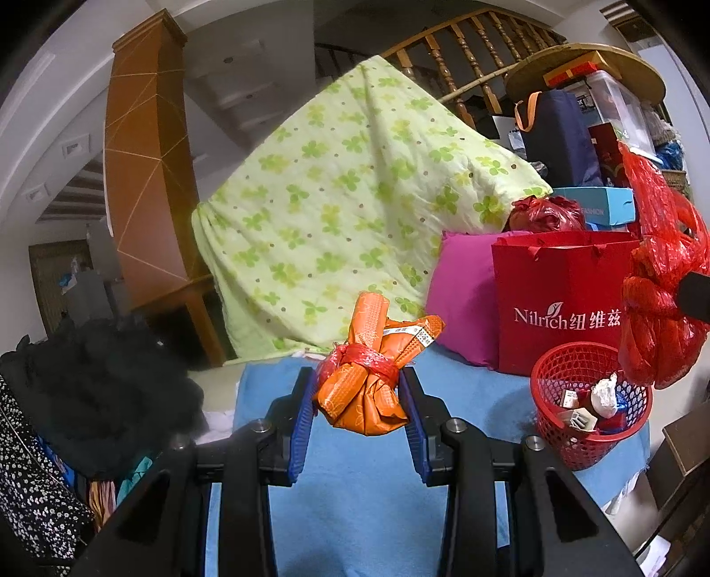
Give the depth of pixel (383, 274) relative to the camera.
A: 95 inches
B: 47 inches
B: 47 inches
Give the depth of pixel (342, 89) relative to the camera.
A: 23 inches
B: 42 inches
B: 42 inches
Give the depth of the blue cloth @ (355, 502) relative to the camera.
A: 9 inches
B: 15 inches
B: 15 inches
Give the depth of pixel (187, 98) relative to the camera.
A: 70 inches
B: 140 inches
C: 35 inches
D: 280 inches
A: 70 inches
